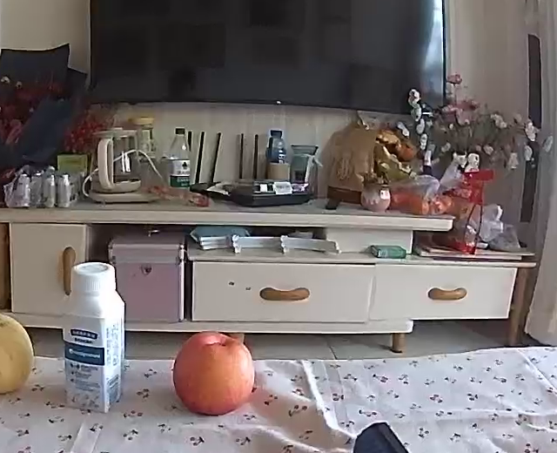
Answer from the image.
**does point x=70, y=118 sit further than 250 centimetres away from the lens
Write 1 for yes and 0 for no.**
0

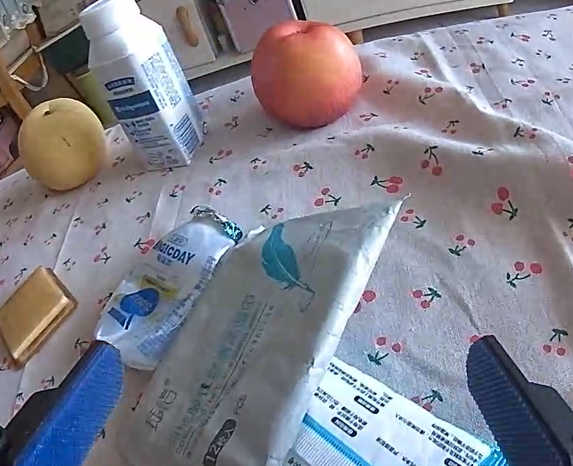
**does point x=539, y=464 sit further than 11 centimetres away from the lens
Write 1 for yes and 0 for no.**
0

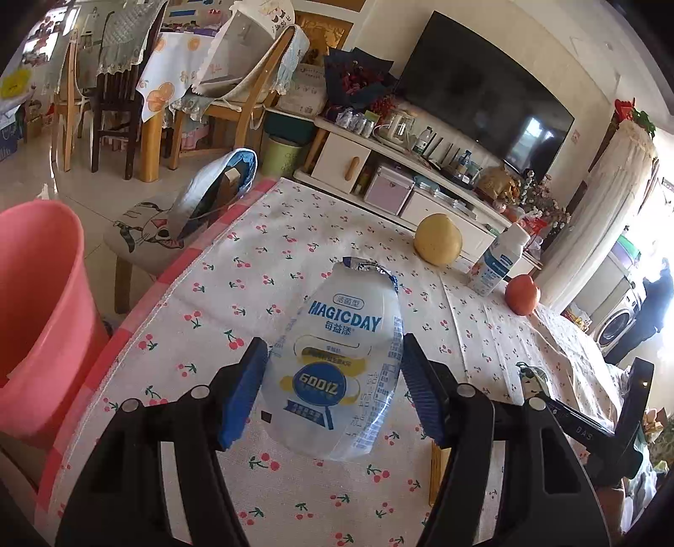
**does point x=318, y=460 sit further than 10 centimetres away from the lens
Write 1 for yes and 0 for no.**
1

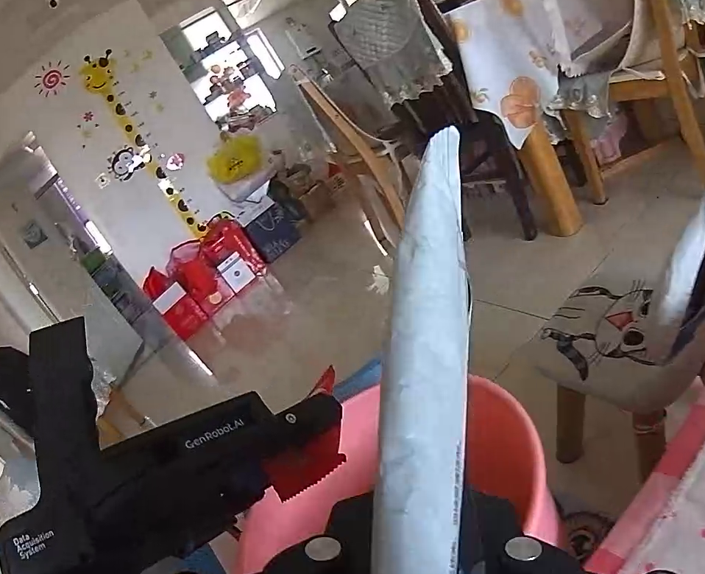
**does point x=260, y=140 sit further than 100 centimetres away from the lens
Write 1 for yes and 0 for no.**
1

